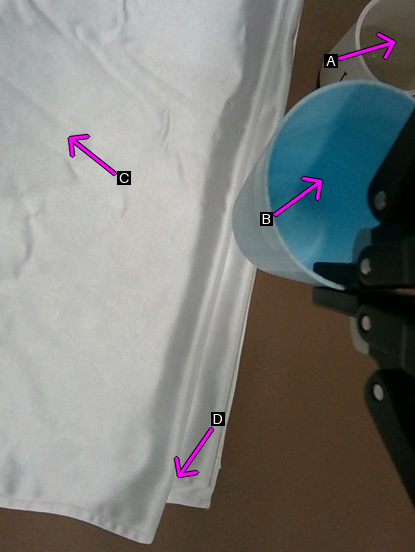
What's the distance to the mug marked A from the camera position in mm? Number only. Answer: 395
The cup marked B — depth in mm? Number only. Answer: 211
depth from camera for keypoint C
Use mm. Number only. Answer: 386
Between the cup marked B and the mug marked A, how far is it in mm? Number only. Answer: 293
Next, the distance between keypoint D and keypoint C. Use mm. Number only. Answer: 362
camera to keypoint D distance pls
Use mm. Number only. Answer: 415
